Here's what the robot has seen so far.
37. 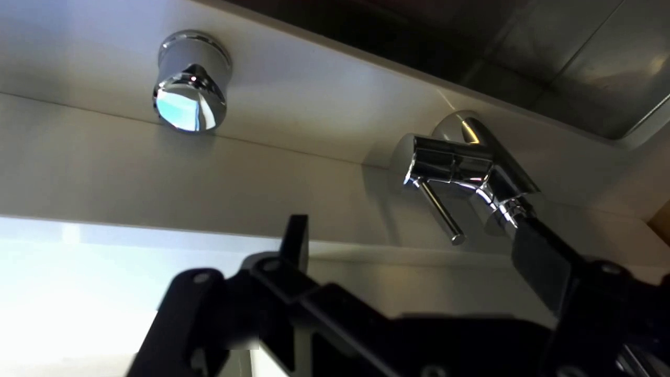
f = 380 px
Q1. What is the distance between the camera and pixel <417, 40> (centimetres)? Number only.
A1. 49.3

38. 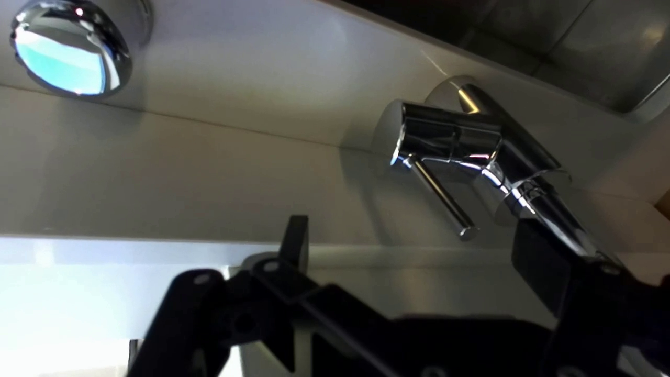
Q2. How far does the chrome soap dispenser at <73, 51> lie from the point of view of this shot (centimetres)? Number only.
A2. 14.9

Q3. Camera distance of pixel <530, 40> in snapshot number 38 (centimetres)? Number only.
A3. 51.7

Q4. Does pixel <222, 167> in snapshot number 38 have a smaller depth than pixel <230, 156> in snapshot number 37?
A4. yes

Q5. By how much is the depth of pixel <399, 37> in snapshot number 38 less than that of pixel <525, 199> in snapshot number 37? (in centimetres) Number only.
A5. 4.4

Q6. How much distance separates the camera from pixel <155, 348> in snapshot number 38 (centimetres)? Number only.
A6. 8.2

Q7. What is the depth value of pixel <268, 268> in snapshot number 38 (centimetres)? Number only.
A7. 11.3

